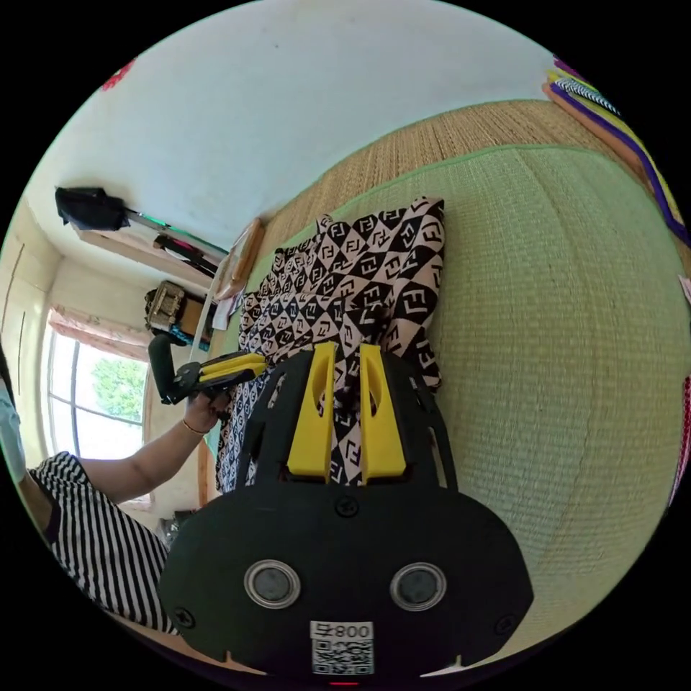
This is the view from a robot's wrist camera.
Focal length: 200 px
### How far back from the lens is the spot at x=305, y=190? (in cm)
I'd say 50.2cm.

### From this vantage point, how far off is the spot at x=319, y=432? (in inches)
It's 2.8in away.

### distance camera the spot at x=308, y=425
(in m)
0.073m or so.

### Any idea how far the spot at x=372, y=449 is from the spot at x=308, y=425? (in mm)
Close to 25mm.

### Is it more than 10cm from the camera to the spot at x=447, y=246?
Yes

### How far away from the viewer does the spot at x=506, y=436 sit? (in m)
Estimated at 0.107m.

